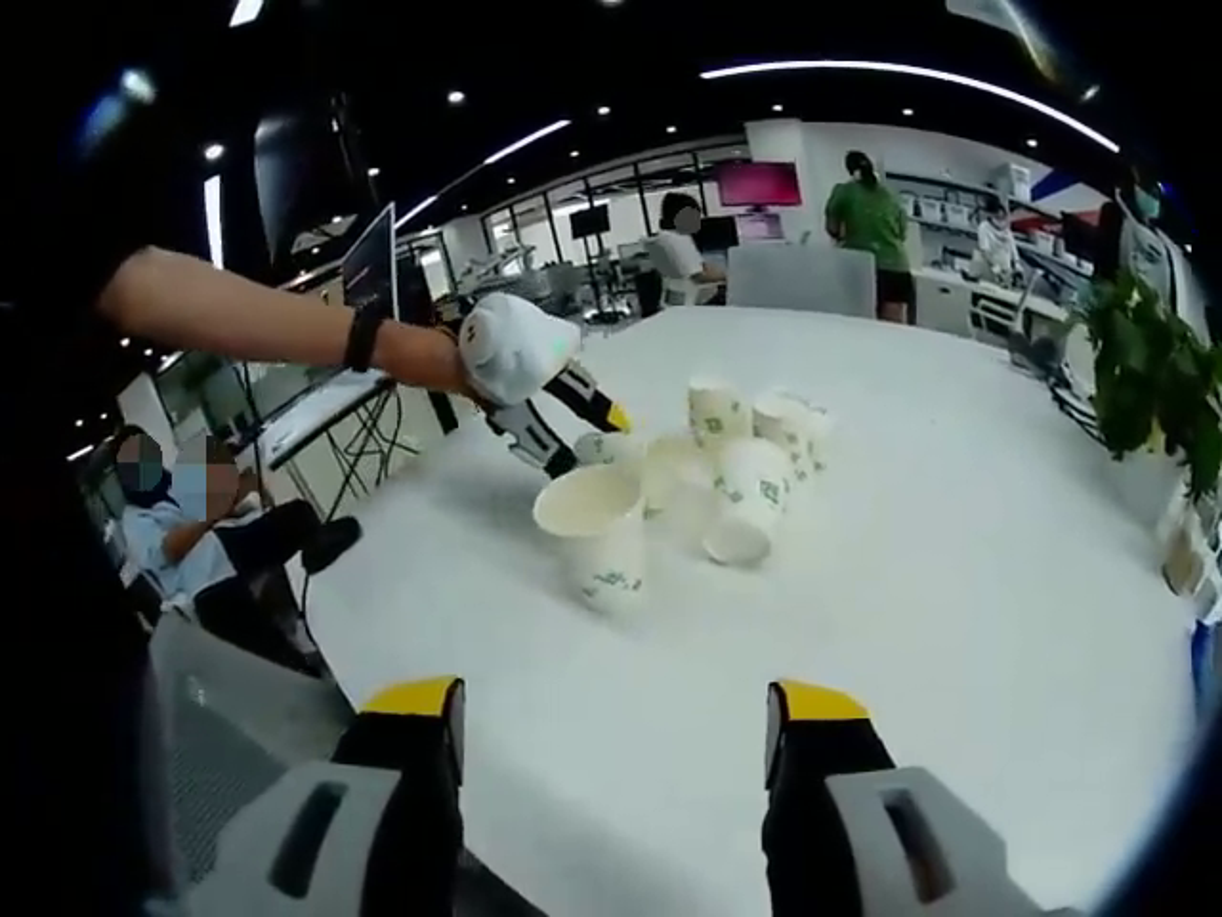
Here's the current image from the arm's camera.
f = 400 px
the paper cup at [592, 507] actual length (centimetres)	10.1
the paper cup at [592, 507] width, estimated (centimetres)	5.6
